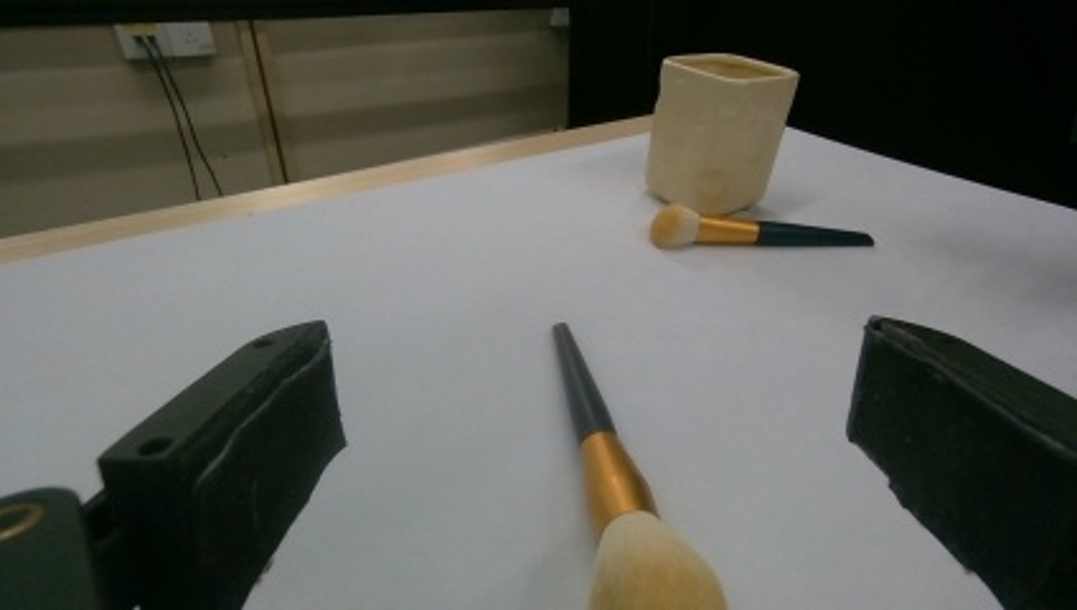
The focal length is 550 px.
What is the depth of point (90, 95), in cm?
111.8
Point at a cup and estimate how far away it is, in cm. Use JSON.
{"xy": [727, 95], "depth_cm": 37.8}
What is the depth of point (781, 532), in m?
0.210
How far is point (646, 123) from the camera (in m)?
0.712
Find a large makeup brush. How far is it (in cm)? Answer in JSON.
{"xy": [651, 575], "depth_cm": 15.5}
